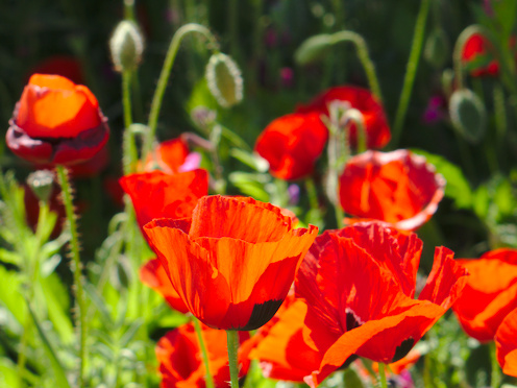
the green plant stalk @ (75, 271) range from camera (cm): 45
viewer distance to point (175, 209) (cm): 40
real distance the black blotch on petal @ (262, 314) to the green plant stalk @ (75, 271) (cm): 11
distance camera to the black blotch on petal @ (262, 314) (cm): 37
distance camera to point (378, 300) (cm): 37
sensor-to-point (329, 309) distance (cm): 39
